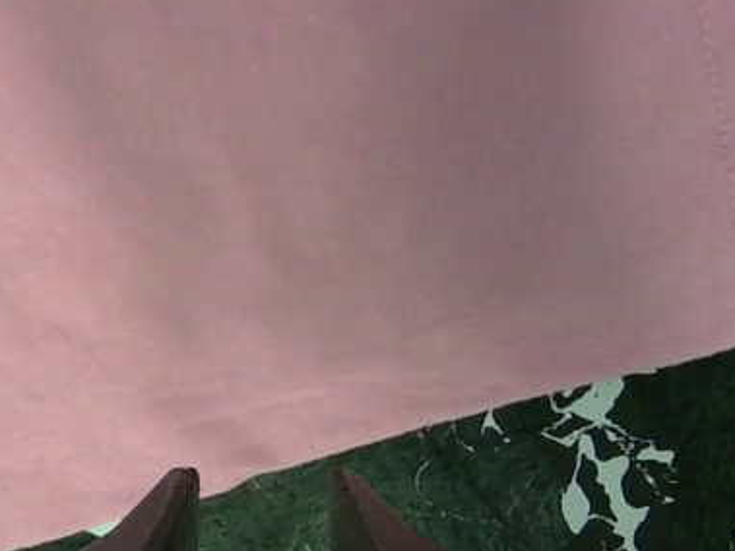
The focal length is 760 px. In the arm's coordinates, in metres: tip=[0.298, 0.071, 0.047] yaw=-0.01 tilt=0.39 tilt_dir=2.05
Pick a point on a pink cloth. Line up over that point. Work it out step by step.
Pink cloth: at (39, 212)
Going straight down, the gripper lands at: (291, 392)
Gap right in the picture ~ -0.056 m
Gap up in the picture ~ 0.042 m
Picture right, in the arm's axes = (cos(yaw), sin(yaw)) = (cos(-0.01), sin(-0.01)) = (1.000, -0.010)
Picture up, in the arm's axes = (-sin(yaw), cos(yaw)) = (0.010, 1.000)
Move = gap right * picture right + gap up * picture up = -0.056 * (1.000, -0.010) + 0.042 * (0.010, 1.000) = (-0.056, 0.043) m
Target = tip + move = (0.298, 0.071) + (-0.056, 0.043) = (0.242, 0.114) m
Length of the move = sqrt((-0.056)**2 + 0.043**2) = 0.071 m
Lined up to begin with (within 0.02 m)? 0.071 >= 0.02, so no
